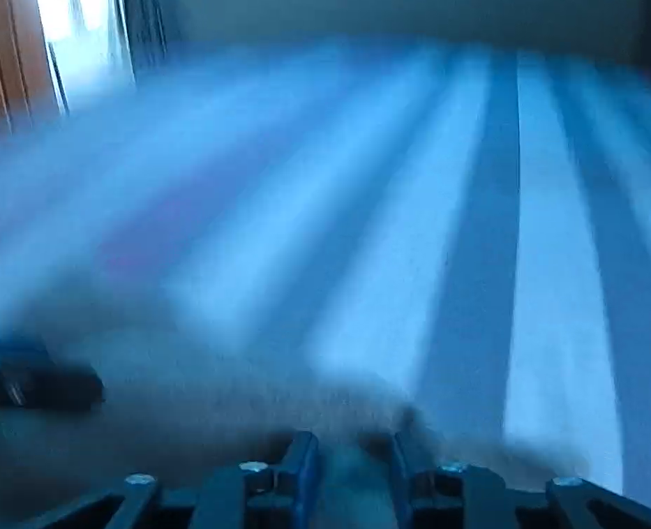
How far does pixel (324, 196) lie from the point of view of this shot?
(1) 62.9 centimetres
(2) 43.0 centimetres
(2) 43.0 centimetres
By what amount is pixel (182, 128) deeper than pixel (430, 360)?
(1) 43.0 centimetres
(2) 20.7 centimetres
(1) 43.0 centimetres
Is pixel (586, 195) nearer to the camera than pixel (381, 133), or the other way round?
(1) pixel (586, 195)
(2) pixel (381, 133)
(1) pixel (586, 195)
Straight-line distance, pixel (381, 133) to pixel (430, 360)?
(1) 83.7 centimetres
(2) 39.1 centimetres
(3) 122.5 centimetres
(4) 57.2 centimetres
(2) 39.1 centimetres
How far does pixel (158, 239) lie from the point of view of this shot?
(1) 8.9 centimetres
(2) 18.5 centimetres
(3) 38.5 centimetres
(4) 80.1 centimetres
(3) 38.5 centimetres
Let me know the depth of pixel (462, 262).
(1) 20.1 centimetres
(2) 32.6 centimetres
(2) 32.6 centimetres
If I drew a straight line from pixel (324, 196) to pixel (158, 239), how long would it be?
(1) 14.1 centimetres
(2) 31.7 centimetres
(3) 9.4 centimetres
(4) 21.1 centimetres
(1) 14.1 centimetres
